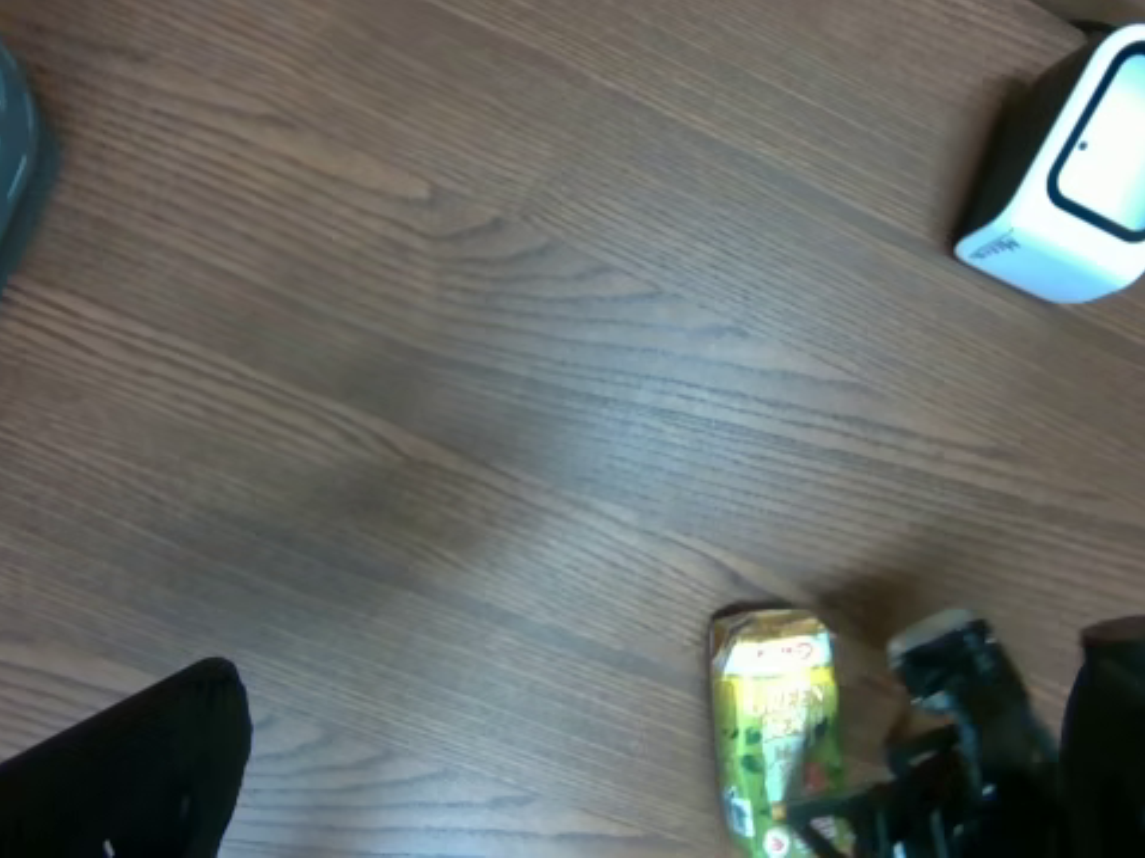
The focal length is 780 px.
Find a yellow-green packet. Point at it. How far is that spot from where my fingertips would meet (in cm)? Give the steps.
Where the fingertips would meet: at (636, 705), depth ≈ 9.5 cm
Yellow-green packet: at (768, 644), depth ≈ 40.4 cm
Ahead = object depth - fingertip depth = 40.4 - 9.5 = 30.9 cm
Right of the fingertips ≈ 6.6 cm
Down from the fingertips ≈ 7.7 cm
Straight-line distance = √(ahead² + right² + down²) = √(30.9² + 6.6² + 7.7²) = 32.5 cm
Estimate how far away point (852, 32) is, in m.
0.442
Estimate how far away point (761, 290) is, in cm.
43.7
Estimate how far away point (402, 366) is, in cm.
40.2
